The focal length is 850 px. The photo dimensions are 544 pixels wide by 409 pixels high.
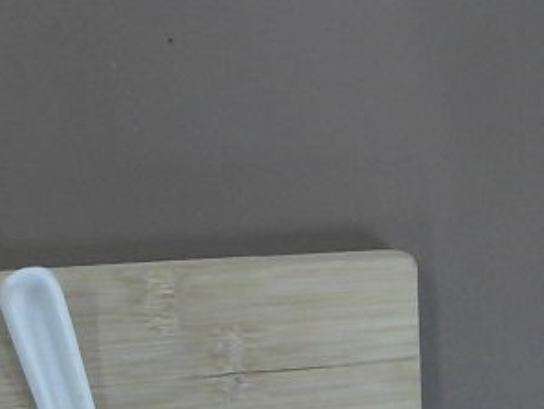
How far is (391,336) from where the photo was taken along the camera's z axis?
0.898 ft

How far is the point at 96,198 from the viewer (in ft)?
0.86

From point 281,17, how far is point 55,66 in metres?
0.07

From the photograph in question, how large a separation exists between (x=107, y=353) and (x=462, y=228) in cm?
12.8

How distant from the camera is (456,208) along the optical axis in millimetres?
295

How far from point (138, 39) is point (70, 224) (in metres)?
0.06

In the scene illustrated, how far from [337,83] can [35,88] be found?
0.320 feet

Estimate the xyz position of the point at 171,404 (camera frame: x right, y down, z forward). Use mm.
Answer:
(-30, 60, 255)

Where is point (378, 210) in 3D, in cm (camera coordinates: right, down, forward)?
(3.5, 0.2, 28.8)

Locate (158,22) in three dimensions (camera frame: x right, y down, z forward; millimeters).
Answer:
(-36, -57, 266)

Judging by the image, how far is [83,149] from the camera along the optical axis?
0.26 metres

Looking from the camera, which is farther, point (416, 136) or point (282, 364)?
point (416, 136)

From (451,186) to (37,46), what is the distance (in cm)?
14.4

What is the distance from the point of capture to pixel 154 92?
266mm

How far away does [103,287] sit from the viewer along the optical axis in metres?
0.25

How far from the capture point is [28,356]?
0.24 meters

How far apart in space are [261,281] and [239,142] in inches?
1.81

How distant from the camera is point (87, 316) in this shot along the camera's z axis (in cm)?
24.8

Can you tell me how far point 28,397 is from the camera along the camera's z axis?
24.4cm

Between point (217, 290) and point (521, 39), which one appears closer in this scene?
point (217, 290)

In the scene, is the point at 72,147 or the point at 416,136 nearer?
the point at 72,147
